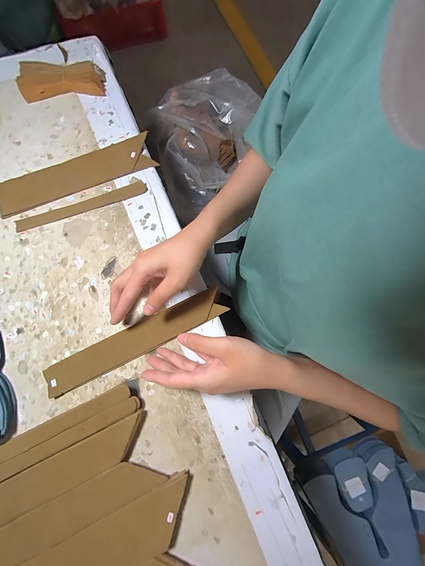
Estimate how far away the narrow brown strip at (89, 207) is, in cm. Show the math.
Opposite edges: (15, 228), (146, 186)
True size ≈ 20.1 cm
Size in pixels = sqrt((146 - 15)^2 + (228 - 186)^2) = 138 px
Focal length ≈ 240 px
Distance = focal length * true size / size in pixels = 240 * 20.1 / 138 = 35.0 cm
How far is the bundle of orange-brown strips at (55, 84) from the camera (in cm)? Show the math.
Opposite edges: (15, 81), (106, 80)
True size ≈ 14.7 cm
Size in pixels = sqrt((106 - 15)^2 + (81 - 80)^2) = 91 px
Distance = focal length * true size / size in pixels = 240 * 14.7 / 91 = 38.8 cm
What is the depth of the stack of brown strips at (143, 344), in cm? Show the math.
Opposite edges: (48, 386), (214, 300)
True size ≈ 24.3 cm
Size in pixels = sqrt((214 - 48)^2 + (386 - 300)^2) = 187 px
Distance = focal length * true size / size in pixels = 240 * 24.3 / 187 = 31.2 cm
